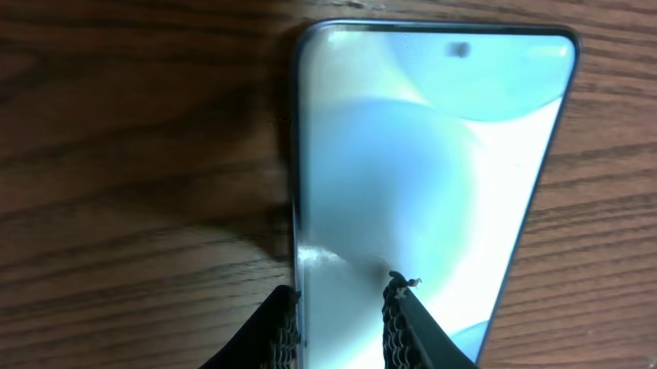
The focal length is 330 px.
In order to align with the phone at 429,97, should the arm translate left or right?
Right, as far as I can tell.
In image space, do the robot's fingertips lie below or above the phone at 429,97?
In the photo, the robot's fingertips are below the phone at 429,97.
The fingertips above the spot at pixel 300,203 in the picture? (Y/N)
N.
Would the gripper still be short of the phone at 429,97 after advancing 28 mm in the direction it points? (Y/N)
N.
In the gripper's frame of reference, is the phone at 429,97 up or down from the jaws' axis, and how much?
That's 55 mm up, gripper frame.
